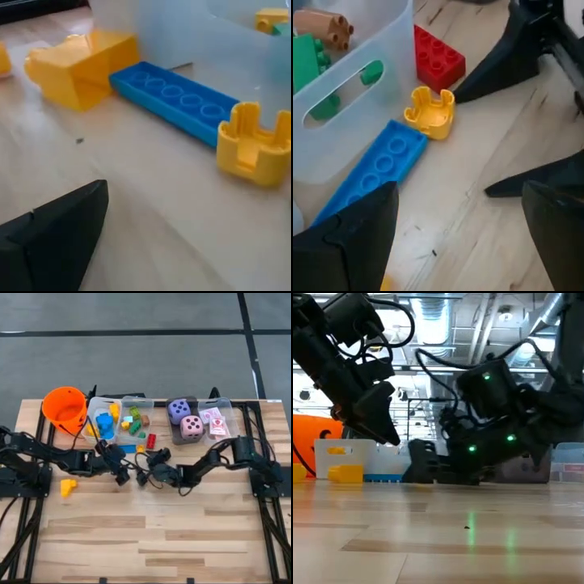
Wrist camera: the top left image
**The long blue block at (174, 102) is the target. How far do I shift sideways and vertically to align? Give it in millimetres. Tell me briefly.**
Just 13 mm to the left and 27 mm up.

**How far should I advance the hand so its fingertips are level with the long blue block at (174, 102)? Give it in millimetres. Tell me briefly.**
About 51 mm, forward only.

